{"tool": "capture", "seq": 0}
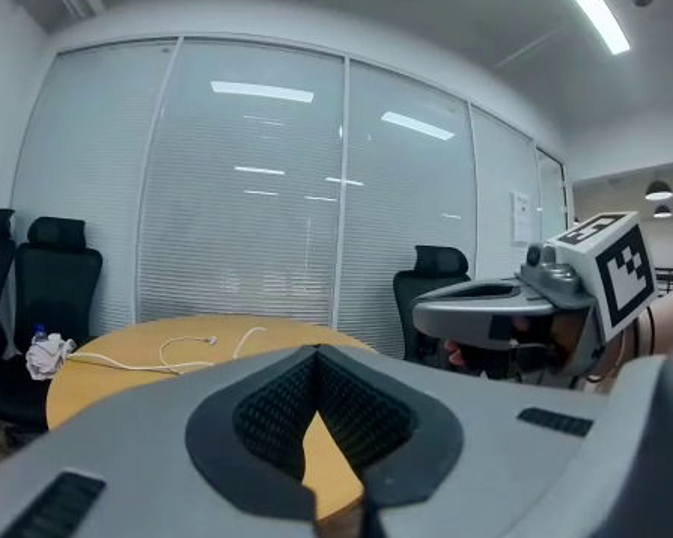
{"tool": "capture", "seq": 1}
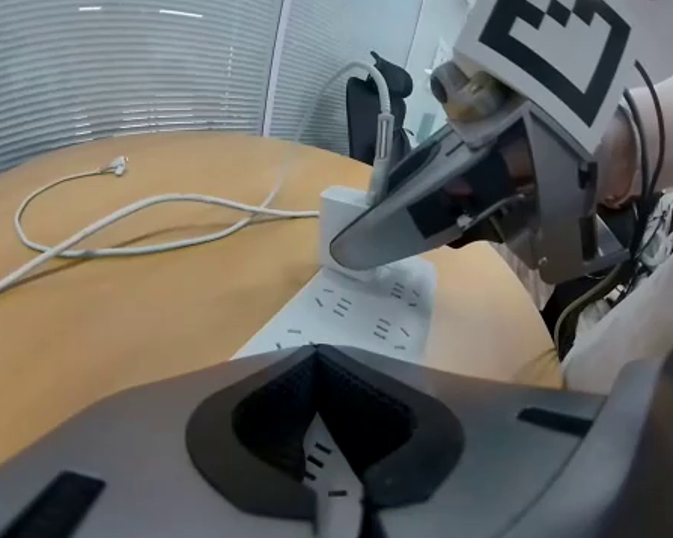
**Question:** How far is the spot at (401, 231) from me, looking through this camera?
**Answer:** 11.2cm

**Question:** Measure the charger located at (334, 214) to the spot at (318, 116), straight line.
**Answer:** 103.1cm

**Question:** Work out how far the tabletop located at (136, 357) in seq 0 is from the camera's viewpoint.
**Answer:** 51.0cm

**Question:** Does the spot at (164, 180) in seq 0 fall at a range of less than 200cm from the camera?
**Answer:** yes

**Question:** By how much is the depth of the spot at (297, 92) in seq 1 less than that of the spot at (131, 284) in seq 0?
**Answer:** 16.4cm

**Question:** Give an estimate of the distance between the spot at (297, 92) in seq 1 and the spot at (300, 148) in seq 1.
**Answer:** 40.1cm

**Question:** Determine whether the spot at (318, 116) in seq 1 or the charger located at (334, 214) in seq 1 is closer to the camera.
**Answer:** the charger located at (334, 214) in seq 1

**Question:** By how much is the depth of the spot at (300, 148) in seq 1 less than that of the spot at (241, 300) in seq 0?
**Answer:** 50.3cm

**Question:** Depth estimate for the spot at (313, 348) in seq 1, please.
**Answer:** 10.7cm

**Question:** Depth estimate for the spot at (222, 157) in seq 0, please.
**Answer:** 96.8cm

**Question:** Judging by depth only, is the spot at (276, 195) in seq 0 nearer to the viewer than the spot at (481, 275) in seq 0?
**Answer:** yes

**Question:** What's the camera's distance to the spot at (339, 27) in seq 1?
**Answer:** 65.6cm

